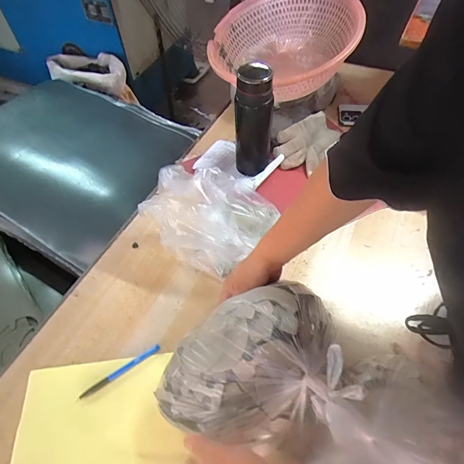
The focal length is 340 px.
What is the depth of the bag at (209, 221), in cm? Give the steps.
Edges: (159, 170), (256, 244)
True span ~ 21.3 cm
Apparent span = sqrt((256 - 159)**2 + (244 - 170)**2) = 122 px
Depth = focal length * true span / apparent span = 340 * 21.3 / 122 = 59.4 cm
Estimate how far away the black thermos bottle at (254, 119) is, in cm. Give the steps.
Edges: (254, 62), (254, 176)
True span ~ 23.2 cm
Apparent span = 176 - 62 = 114 px
Depth = focal length * true span / apparent span = 340 * 23.2 / 114 = 69.2 cm
